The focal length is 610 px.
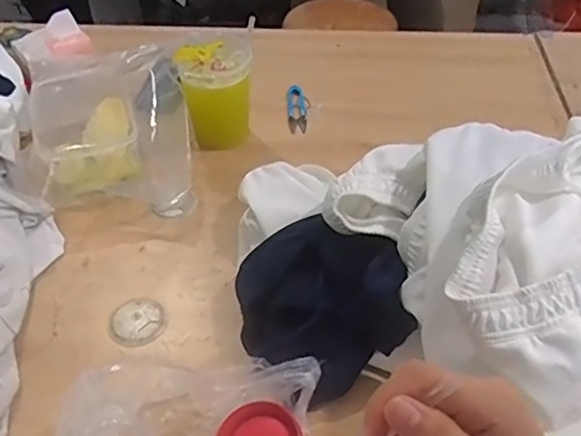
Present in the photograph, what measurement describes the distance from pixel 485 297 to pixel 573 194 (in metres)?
0.153

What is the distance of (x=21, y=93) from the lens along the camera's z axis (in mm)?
923

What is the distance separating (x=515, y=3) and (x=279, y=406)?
2.274 m

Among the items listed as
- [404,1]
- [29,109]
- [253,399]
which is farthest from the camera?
[404,1]

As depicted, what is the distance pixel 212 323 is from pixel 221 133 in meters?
0.320

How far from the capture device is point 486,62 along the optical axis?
3.525 feet

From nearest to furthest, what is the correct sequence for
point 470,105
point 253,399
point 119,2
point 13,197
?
1. point 253,399
2. point 13,197
3. point 470,105
4. point 119,2

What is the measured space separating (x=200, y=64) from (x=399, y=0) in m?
0.989

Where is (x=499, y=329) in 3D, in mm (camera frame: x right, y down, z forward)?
(175, 94, 512)

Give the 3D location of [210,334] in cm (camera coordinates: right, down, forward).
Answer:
(-9.2, 13.5, 70.6)

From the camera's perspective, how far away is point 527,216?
564 mm

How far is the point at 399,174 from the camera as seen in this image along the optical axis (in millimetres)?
682

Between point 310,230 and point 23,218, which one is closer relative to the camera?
point 310,230

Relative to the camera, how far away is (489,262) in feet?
1.806

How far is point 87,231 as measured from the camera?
2.687ft

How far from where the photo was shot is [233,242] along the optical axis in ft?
2.623

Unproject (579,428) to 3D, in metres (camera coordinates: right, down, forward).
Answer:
(0.228, 0.167, 0.484)

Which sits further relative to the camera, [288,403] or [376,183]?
[376,183]

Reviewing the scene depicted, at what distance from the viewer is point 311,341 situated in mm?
643

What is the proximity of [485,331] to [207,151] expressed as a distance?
0.545m

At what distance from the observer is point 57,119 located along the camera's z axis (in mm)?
922

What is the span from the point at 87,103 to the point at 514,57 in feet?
2.369

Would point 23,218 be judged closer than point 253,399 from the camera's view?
No
